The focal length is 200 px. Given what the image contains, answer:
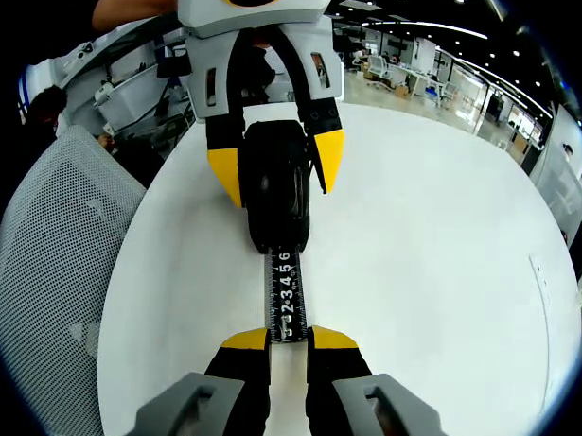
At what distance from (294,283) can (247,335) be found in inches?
2.18

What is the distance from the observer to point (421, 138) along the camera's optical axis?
292 millimetres

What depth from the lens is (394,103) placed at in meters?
2.523

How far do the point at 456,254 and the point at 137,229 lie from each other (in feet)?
1.130

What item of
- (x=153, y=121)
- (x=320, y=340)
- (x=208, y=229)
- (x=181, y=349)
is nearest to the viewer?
(x=320, y=340)

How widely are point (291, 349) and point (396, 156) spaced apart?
0.257 m

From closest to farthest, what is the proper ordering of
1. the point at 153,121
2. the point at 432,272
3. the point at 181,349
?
the point at 181,349 < the point at 432,272 < the point at 153,121

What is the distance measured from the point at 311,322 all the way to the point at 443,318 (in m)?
0.110

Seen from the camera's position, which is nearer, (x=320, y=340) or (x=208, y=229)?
(x=320, y=340)

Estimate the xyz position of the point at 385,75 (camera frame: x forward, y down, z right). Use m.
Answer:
(3.043, -3.015, 1.952)

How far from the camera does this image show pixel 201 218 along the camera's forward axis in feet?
0.607

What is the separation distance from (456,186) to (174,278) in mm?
348

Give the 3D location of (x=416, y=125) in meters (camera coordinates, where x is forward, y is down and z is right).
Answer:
(0.348, -0.212, 0.279)

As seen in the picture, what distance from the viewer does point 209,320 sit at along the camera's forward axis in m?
0.125

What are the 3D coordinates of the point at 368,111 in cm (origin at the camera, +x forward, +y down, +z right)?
(38.3, -24.4, 17.4)

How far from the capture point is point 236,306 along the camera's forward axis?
0.434 feet

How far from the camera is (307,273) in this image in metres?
0.147

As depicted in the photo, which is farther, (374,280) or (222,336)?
(374,280)

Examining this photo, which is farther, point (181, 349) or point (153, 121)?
point (153, 121)

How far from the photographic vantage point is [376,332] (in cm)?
11.4

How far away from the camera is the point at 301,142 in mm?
131

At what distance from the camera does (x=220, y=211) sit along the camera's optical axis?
7.48 inches

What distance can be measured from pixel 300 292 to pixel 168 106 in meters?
1.201
